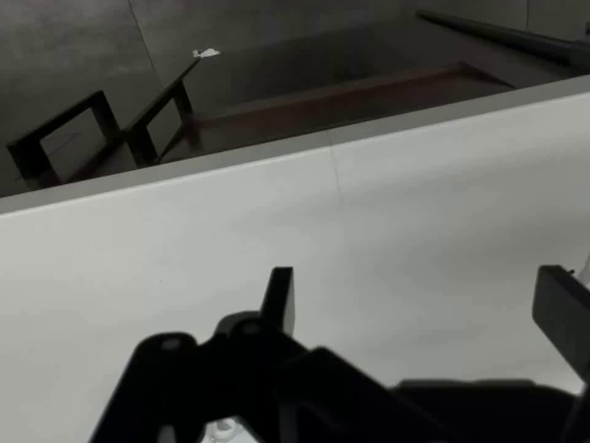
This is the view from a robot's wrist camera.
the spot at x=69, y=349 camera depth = 40.6 centimetres
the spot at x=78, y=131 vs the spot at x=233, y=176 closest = The spot at x=233, y=176
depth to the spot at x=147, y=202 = 33.9 centimetres
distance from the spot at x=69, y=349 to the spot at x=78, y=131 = 29.9 centimetres
